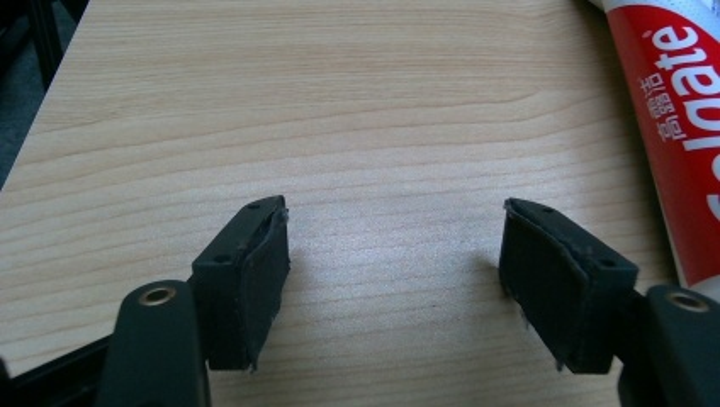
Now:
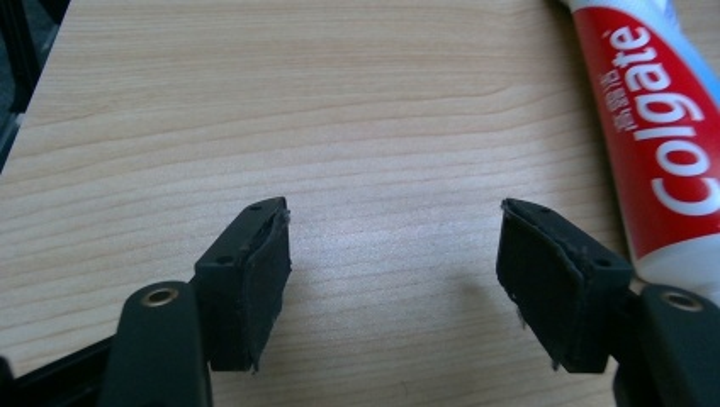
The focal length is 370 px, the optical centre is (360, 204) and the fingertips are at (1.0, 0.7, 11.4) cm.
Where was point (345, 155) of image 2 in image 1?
[359, 164]
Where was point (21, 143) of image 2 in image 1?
[27, 149]
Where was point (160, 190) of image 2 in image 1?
[164, 200]
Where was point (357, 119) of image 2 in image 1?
[372, 126]
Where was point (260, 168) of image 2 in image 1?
[269, 177]
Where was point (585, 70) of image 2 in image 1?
[621, 74]
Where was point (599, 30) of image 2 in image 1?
[638, 31]
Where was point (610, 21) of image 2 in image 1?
[651, 20]
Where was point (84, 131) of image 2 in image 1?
[90, 137]
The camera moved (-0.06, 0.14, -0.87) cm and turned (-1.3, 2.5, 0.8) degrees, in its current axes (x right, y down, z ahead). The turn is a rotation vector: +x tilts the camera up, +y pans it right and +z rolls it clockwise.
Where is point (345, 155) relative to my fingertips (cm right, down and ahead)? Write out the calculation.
Match in image 1: (359, 164)
Lens distortion: small
Without the rotation = (359, 164) rotated by (1.3, -2.5, -0.8) degrees = (342, 156)
Parallax in x = 342 - 345 = -3 px, too small to triangulate
Estimated depth ≈ 13.4 cm
Right of the camera = (x - centre x) * depth / focal length = (345 - 360) * 13.4 / 370 = -0.5 cm
Down from the camera = (y - centre y) * depth / focal length = (155 - 204) * 13.4 / 370 = -1.8 cm
From the fingertips = (right, down, depth) - fingertips = (-0.5, -1.8, 13.4) - (1.0, 0.7, 11.4) = (-1.5, -2.5, 2.0) cm
Between the fingers? no
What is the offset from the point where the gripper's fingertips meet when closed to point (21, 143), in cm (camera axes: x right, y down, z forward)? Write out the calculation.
Match in image 1: (27, 149)
Lens distortion: small
Without the rotation = (27, 149) rotated by (1.3, -2.5, -0.8) degrees = (-6, 143)
Parallax in x = -6 - 21 = -27 px
Pixels from centre = -6 - 360 = -366 px
Depth = (focal length * move right - pixels from centre * move ahead) / parallax = (370 * (-0.06) - (-366) * (-0.87)) / (-27) = (-22.2 - 318.42) / (-27) = -340.62 / (-27) = 12.6 cm
Right of the camera ≈ -11.7 cm
Down from the camera ≈ -2.1 cm
From the fingertips = (right, down, depth) - fingertips = (-11.7, -2.1, 12.6) - (1.0, 0.7, 11.4) = (-12.7, -2.8, 1.2) cm
Between the fingers? no
